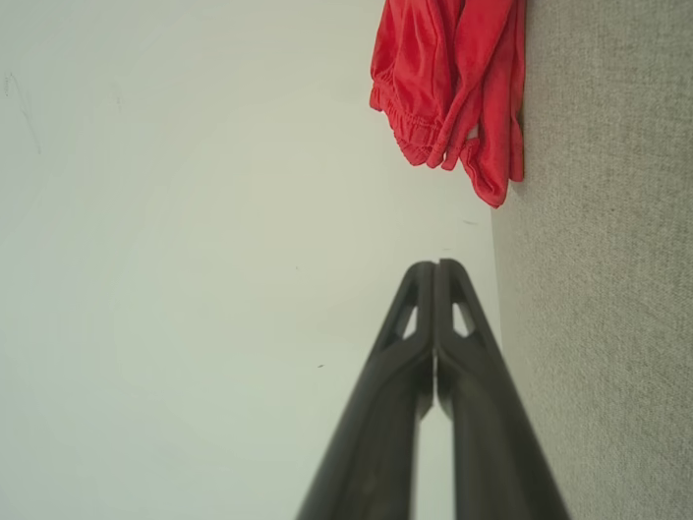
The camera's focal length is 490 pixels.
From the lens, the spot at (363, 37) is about 56.0 centimeters away.
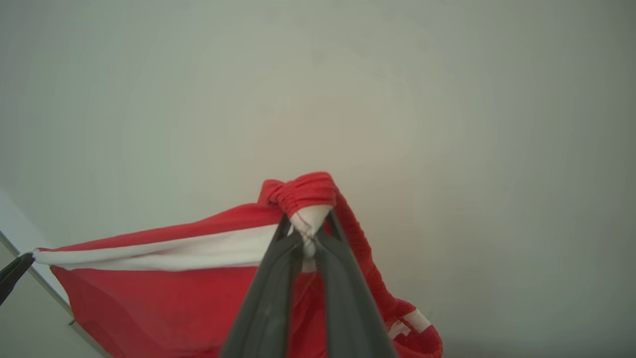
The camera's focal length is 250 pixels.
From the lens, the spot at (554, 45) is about 25.0 centimeters away.
